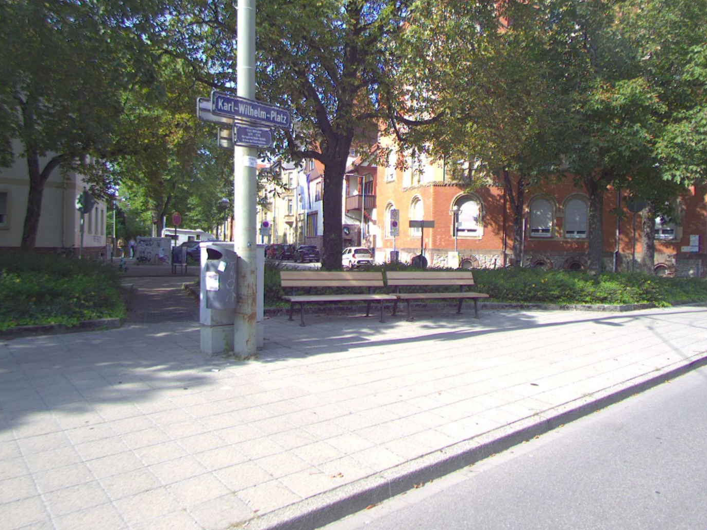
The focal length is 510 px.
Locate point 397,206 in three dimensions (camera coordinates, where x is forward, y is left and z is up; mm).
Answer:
(36751, -3142, 4022)

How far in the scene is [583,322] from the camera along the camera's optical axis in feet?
32.3

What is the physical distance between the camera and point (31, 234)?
67.4ft

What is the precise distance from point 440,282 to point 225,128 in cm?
545

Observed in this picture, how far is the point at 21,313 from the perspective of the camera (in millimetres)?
6741

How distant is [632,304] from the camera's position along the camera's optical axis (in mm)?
12246

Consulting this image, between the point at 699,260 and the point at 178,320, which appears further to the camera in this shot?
the point at 699,260

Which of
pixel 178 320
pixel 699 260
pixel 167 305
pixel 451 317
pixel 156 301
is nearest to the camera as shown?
pixel 178 320

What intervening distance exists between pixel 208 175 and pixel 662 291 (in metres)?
38.9

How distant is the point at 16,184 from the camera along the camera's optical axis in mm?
23117

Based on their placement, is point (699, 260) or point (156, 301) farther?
point (699, 260)

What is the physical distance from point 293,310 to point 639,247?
27.2m

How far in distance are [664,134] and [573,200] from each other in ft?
60.4

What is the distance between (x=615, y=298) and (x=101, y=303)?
10868 mm

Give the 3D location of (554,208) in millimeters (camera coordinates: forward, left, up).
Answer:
(31347, -12155, 3280)

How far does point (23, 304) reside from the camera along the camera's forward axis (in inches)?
270

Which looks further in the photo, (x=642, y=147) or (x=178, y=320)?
(x=642, y=147)

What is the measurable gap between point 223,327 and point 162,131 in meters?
9.89

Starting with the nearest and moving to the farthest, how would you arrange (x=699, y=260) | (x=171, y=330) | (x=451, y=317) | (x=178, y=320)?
(x=171, y=330)
(x=178, y=320)
(x=451, y=317)
(x=699, y=260)

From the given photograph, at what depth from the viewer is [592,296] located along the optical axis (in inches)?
467

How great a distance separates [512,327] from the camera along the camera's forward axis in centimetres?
901

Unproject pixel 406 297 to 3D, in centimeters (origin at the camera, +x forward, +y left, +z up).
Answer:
(943, -98, -57)

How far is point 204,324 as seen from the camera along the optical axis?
6285mm
